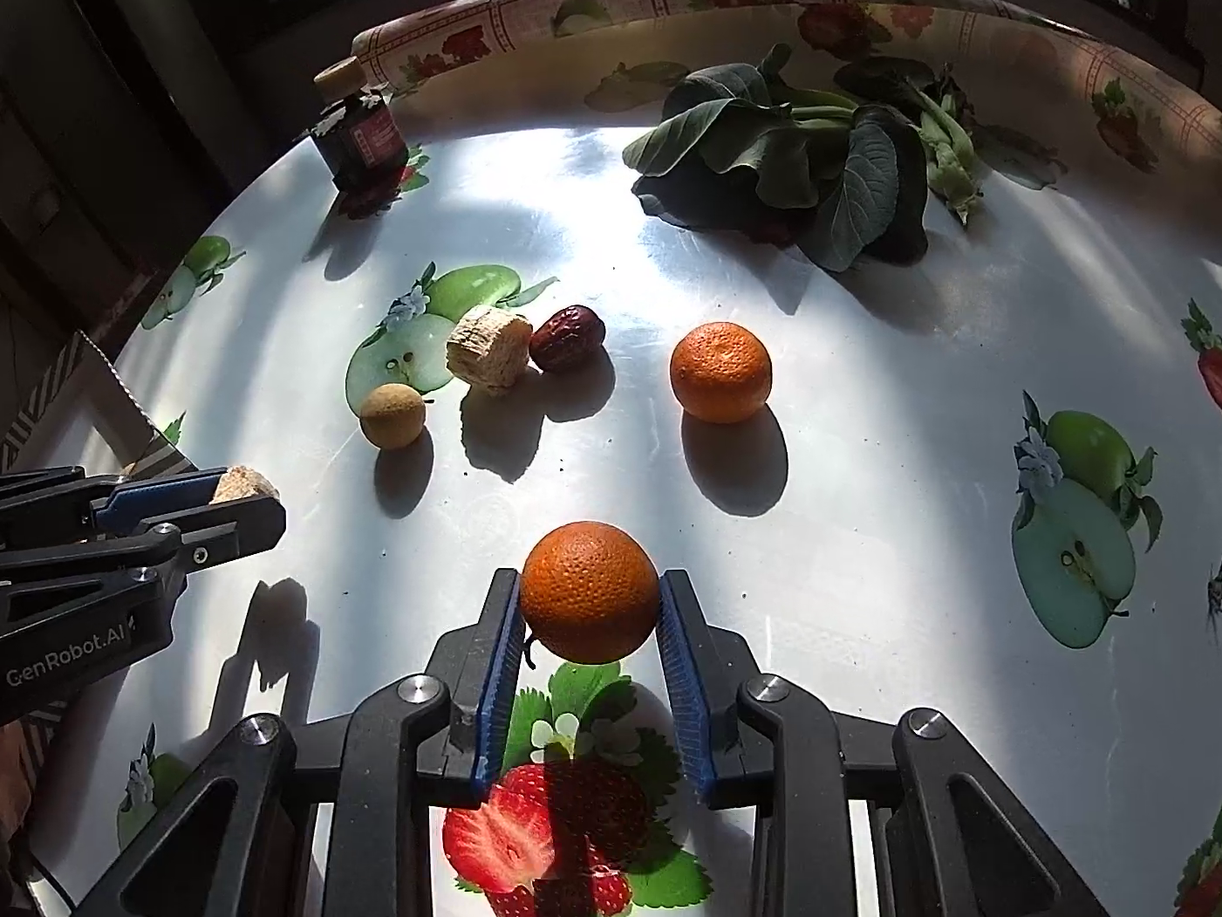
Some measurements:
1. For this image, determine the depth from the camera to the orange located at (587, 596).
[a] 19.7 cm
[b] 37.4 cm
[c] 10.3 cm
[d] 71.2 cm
[c] 10.3 cm
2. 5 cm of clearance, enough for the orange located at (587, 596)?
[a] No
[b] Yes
[b] Yes
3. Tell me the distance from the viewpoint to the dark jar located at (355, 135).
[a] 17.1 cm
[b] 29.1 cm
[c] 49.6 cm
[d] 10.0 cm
[b] 29.1 cm
